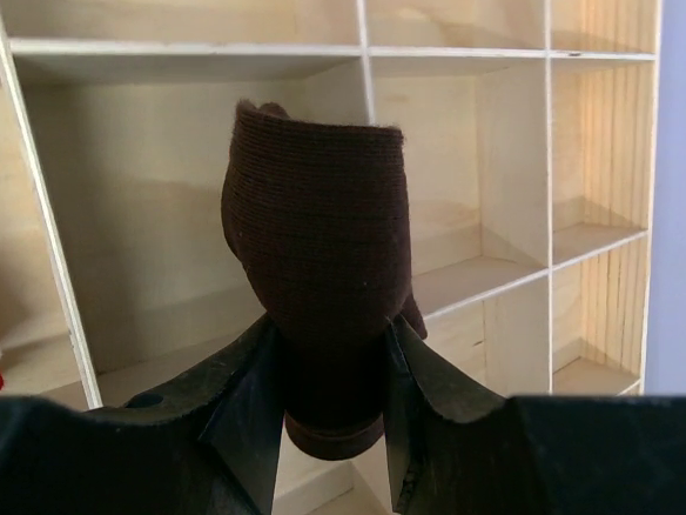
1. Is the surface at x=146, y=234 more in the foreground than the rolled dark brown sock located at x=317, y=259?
no
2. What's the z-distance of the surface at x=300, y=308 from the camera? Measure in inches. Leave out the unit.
4.4
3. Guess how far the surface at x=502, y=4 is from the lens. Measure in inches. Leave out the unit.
9.2
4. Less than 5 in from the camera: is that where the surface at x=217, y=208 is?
no
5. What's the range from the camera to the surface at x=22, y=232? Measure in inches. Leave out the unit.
6.2
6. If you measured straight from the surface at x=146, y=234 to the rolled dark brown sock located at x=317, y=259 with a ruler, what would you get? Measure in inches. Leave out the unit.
3.9
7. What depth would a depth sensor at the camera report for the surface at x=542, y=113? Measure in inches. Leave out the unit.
9.1
